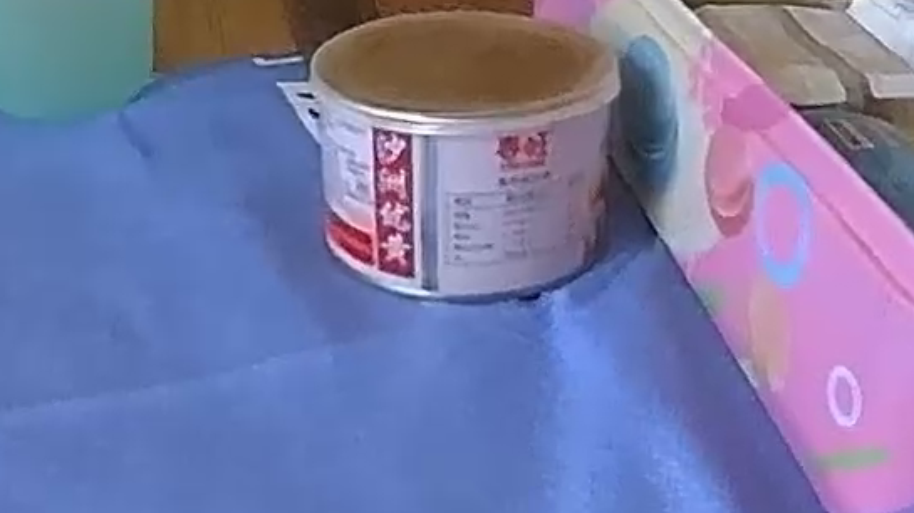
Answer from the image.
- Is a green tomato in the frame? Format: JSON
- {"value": false}
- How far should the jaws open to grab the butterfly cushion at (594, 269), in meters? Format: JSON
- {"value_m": null}
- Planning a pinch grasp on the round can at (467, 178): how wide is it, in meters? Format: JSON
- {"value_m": 0.081}
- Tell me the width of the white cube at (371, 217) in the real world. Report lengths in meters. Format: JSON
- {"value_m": null}
